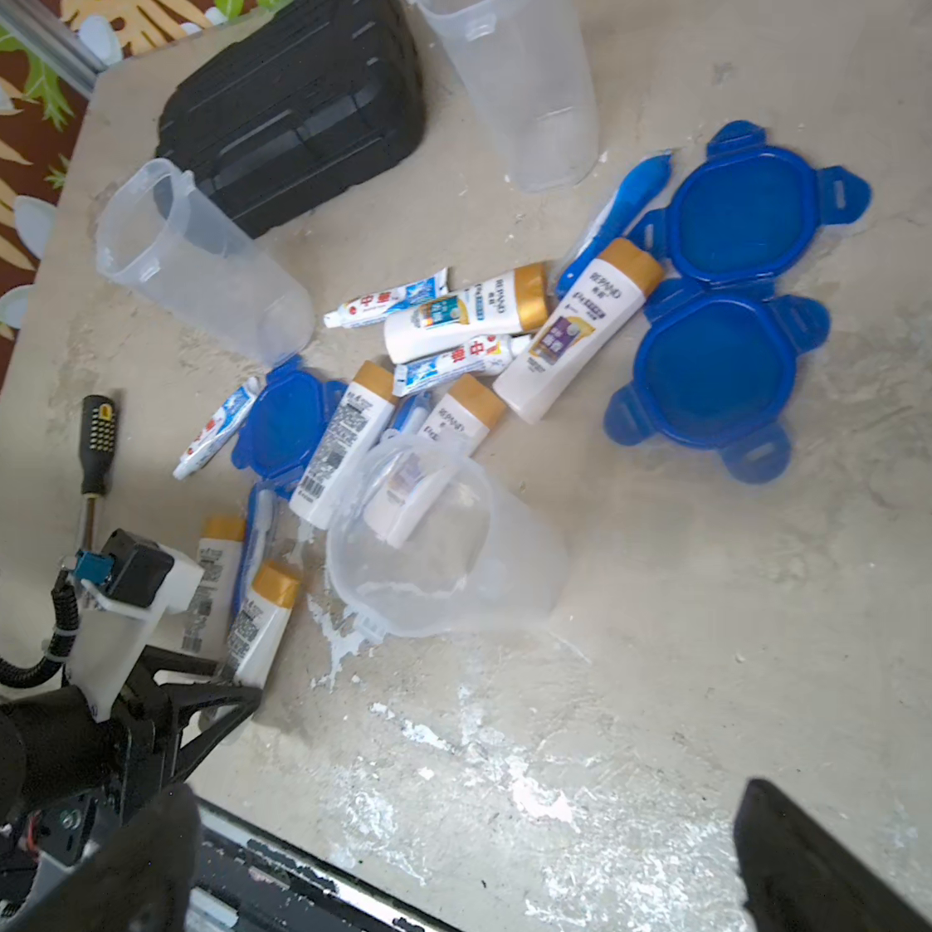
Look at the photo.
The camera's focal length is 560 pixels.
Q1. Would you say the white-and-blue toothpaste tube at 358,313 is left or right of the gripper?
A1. Left.

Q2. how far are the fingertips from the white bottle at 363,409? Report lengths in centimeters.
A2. 33.8 cm.

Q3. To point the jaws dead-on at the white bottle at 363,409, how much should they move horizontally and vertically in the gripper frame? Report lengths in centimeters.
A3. Left 7.4 cm, down 4.1 cm.

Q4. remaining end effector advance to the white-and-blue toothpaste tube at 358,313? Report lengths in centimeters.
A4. 38.8 cm.

